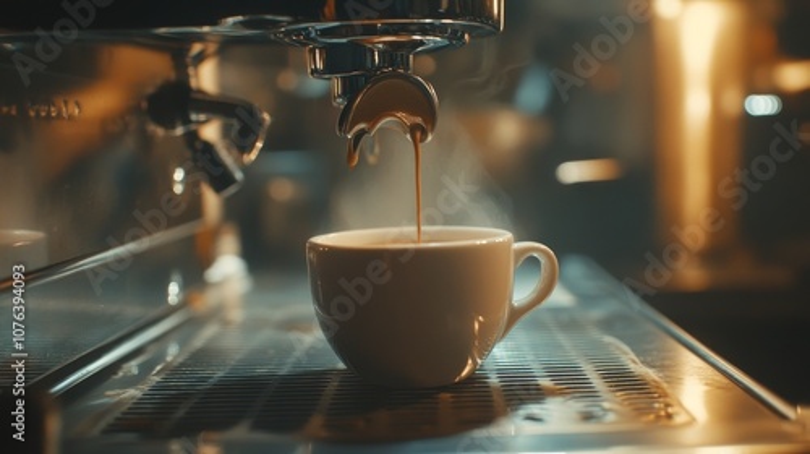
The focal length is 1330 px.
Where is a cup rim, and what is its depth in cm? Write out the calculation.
Pixel: (412, 234)
Edge pixels: (306, 242), (512, 235)
Span in pixels = √((512 − 306)² + (242 − 235)²) = 206 px
Real span ≈ 8.2 cm
Distance = focal length × real span ÷ span in pixels = 1330 × 8.2 ÷ 206 = 52.9 cm
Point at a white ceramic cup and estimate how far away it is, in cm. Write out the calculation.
Pixel: (420, 299)
Edge pixels: (316, 308), (556, 282)
Span in pixels = √((556 − 316)² + (308 − 282)²) = 241 px
Real span ≈ 9.0 cm
Distance = focal length × real span ÷ span in pixels = 1330 × 9.0 ÷ 241 = 49.7 cm
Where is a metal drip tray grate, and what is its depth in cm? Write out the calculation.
Pixel: (358, 411)
Edge pixels: (101, 430), (660, 381)
Span in pixels = √((660 − 101)² + (430 − 381)²) = 561 px
Real span ≈ 21.0 cm
Distance = focal length × real span ÷ span in pixels = 1330 × 21.0 ÷ 561 = 49.8 cm
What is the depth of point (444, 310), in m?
0.49
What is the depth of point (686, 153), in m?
0.76
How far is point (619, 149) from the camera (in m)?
0.76
